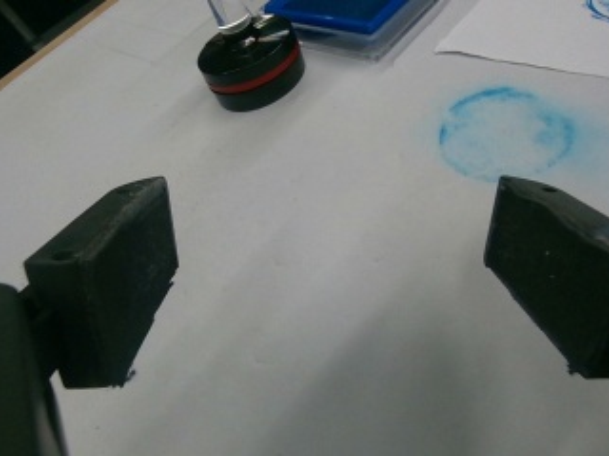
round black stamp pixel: (x=250, y=61)
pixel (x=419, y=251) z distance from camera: 13.6 cm
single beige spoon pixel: not in frame
